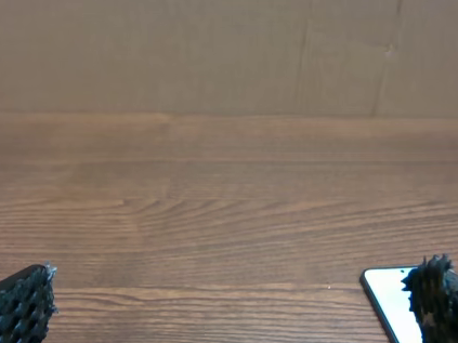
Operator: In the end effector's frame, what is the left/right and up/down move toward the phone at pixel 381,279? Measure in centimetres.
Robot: 13.8 centimetres right, 15.4 centimetres down.
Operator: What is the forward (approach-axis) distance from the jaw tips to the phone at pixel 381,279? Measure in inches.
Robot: 6.2 inches.
